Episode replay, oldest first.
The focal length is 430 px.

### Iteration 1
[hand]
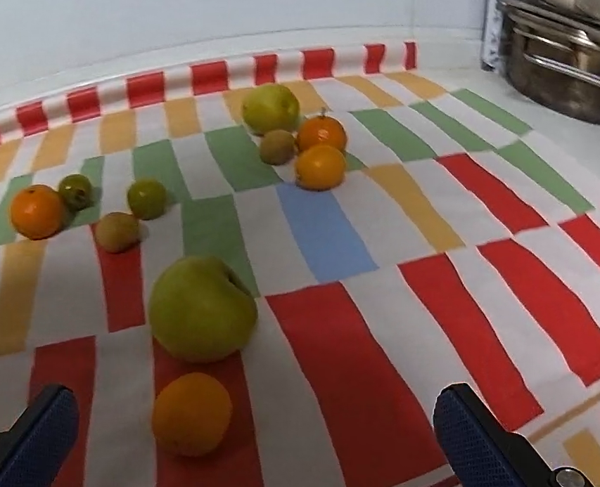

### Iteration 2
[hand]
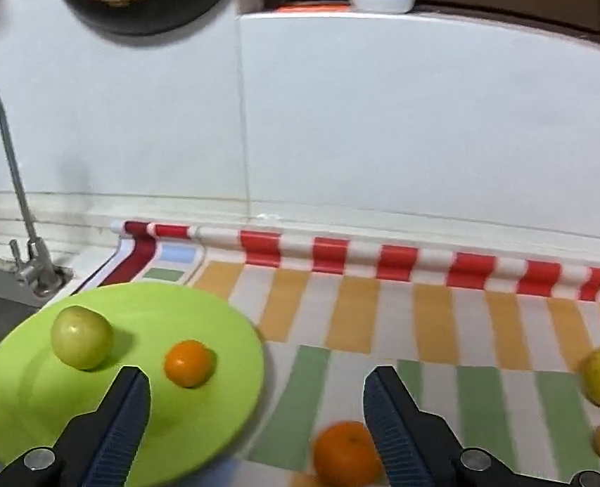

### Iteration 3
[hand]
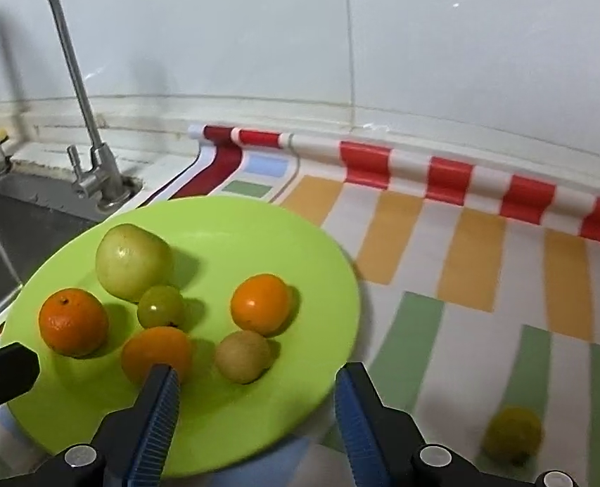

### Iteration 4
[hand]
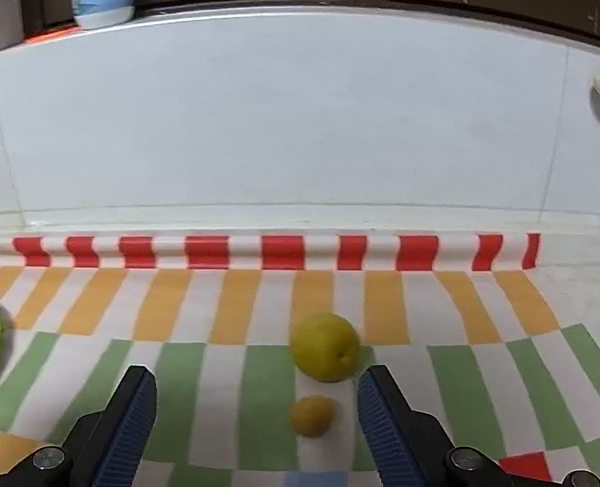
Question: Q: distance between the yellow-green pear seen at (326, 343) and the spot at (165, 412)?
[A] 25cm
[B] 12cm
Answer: B

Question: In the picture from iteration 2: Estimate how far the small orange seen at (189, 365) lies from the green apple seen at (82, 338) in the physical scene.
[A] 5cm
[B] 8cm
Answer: B

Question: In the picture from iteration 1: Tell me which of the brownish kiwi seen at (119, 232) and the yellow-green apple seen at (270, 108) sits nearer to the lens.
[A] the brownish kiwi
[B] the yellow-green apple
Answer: A

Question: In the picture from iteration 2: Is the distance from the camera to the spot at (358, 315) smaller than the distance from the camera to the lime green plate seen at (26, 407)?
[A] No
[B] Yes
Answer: A

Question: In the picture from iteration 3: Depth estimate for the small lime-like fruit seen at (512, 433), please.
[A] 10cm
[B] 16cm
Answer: B

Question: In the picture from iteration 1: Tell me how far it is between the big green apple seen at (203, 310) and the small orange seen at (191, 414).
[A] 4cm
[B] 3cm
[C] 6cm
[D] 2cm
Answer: A

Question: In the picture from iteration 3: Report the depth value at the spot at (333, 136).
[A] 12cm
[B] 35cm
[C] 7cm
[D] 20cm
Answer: B

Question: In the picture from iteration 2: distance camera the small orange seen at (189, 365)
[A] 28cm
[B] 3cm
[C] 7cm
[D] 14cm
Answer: A

